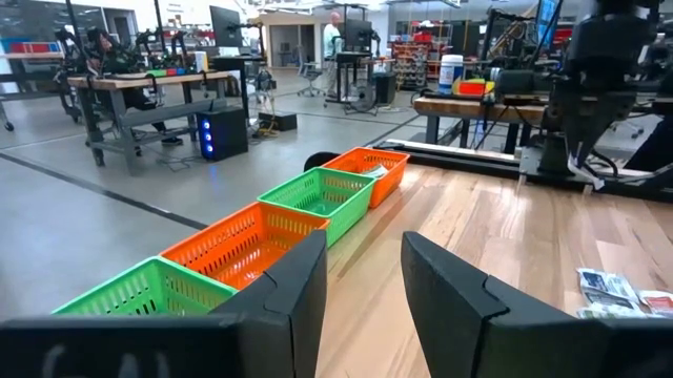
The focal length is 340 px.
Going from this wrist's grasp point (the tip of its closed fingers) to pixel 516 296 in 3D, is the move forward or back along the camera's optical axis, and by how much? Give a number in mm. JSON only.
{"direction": "back", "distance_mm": 44}

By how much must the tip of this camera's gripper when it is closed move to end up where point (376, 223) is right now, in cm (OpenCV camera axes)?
(4.7, 2.7, 40.0)

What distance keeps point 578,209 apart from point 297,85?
18.980 ft

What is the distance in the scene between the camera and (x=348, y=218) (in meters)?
0.462

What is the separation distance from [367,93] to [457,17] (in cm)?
184.5

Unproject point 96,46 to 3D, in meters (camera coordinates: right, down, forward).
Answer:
(-2.085, -1.252, 2.895)

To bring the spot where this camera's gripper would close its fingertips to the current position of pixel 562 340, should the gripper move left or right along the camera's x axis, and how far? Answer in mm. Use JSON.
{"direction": "right", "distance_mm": 18}

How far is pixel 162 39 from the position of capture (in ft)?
10.440

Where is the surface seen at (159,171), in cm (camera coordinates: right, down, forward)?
(-164.5, -18.8, 310.6)

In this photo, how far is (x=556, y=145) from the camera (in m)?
0.633

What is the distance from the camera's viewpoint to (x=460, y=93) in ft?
5.771

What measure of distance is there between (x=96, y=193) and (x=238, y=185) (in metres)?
1.095

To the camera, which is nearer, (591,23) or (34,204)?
(591,23)

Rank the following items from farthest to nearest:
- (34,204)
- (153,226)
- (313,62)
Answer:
(313,62), (34,204), (153,226)

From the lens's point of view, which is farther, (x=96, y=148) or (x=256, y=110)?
(x=256, y=110)

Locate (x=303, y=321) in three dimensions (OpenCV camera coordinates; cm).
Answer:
(-0.7, 2.5, 6.6)

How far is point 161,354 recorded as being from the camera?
0.114 feet

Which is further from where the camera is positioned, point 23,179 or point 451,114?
point 23,179

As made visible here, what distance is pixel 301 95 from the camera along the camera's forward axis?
6.098 metres

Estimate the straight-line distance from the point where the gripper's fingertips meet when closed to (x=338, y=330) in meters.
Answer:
0.233

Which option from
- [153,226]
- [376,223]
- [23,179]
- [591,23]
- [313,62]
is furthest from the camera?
[313,62]

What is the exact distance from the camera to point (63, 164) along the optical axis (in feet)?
10.904

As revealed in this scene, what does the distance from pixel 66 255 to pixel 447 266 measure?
7.825 ft

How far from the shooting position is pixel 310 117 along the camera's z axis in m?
5.251

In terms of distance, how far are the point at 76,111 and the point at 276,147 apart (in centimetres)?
318.0

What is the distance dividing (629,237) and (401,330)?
0.384m

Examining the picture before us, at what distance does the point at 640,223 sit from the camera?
507mm
